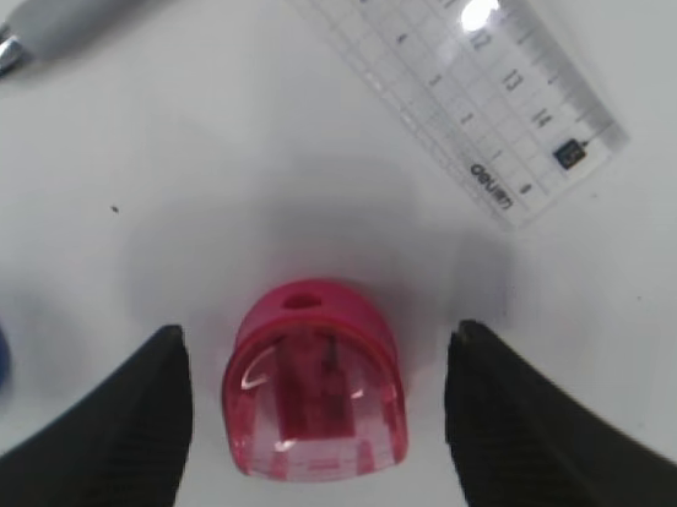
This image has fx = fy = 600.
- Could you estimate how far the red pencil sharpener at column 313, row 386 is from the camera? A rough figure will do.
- The depth is 12cm.
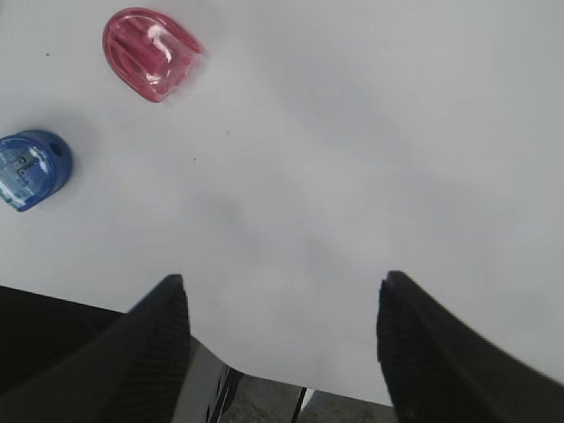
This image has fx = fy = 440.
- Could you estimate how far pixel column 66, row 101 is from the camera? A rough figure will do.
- The depth is 23cm.
